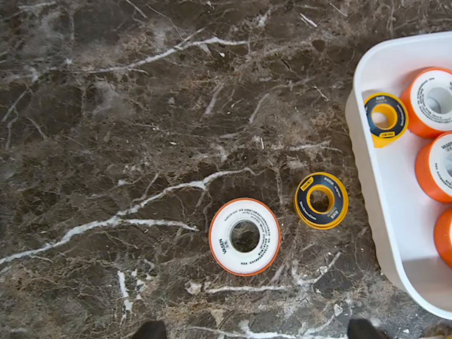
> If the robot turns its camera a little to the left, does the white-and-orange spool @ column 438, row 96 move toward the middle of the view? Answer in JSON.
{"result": "no"}
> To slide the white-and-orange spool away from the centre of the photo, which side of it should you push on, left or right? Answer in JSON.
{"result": "left"}
